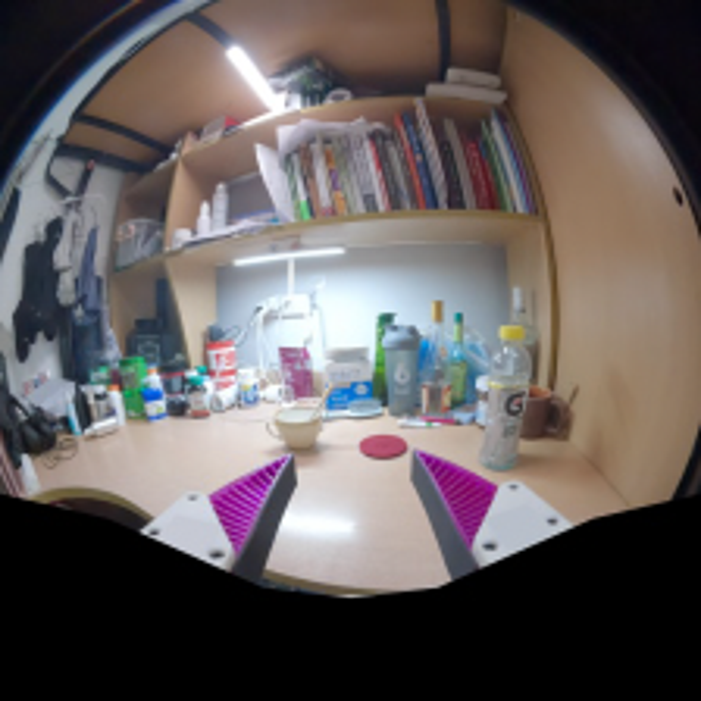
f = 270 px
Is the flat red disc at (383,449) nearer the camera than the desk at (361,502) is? no
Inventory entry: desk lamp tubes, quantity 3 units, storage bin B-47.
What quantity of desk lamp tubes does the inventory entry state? 3 units
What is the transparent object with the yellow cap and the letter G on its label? It is a plastic drink bottle.
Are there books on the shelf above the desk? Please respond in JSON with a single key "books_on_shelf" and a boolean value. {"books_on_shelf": true}
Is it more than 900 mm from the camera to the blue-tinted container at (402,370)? no
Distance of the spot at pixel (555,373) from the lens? Its depth is about 505 mm.
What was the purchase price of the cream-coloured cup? The photo cannot show its price.
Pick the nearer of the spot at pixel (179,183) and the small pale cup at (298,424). Closer: the small pale cup at (298,424)
